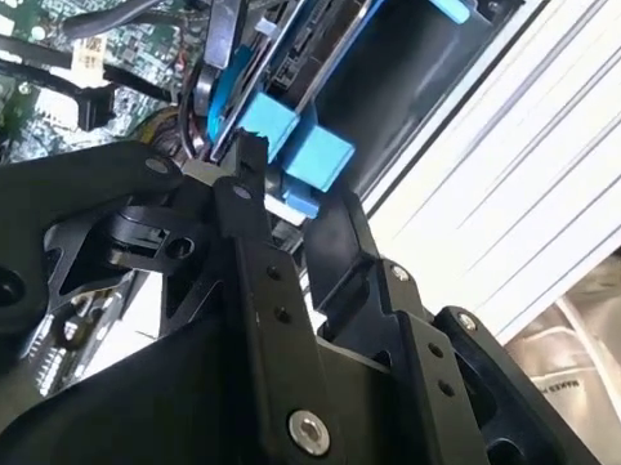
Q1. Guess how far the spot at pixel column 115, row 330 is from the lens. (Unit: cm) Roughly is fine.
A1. Roughly 27 cm.

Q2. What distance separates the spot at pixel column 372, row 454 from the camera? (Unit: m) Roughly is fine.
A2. It's 0.08 m away.

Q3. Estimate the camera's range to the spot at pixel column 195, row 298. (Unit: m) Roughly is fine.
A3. 0.10 m, roughly.

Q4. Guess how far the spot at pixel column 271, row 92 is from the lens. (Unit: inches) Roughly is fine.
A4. Depth: 8 in.

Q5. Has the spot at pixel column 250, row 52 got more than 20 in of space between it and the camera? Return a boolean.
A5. false

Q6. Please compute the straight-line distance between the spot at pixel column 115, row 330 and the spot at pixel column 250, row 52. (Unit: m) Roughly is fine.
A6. 0.16 m

